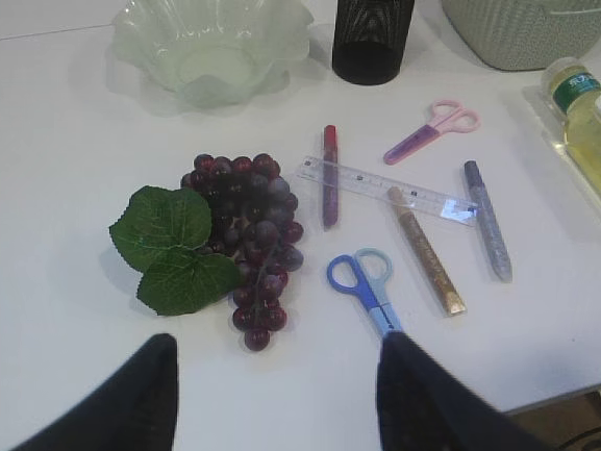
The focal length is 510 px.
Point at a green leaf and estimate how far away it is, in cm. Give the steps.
Location: (182, 280)
Edge pixels: (142, 300), (225, 256)
Size in pixels = sqrt((225 - 142)^2 + (300 - 256)^2) = 94 px
Physical size: about 6.8 cm
Distance from the camera = focal length * physical size / size in pixels = 510 * 6.8 / 94 = 36.9 cm
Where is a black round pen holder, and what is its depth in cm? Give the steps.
Location: (370, 26)
Edge pixels: (335, 37), (404, 44)
Size in pixels = sqrt((404 - 335)^2 + (44 - 37)^2) = 69 px
Physical size: about 7.5 cm
Distance from the camera = focal length * physical size / size in pixels = 510 * 7.5 / 69 = 55.4 cm
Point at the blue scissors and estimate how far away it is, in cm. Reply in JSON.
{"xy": [370, 289], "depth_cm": 40.1}
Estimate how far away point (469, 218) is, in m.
0.449
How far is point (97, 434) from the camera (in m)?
0.077
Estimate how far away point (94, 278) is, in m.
0.418
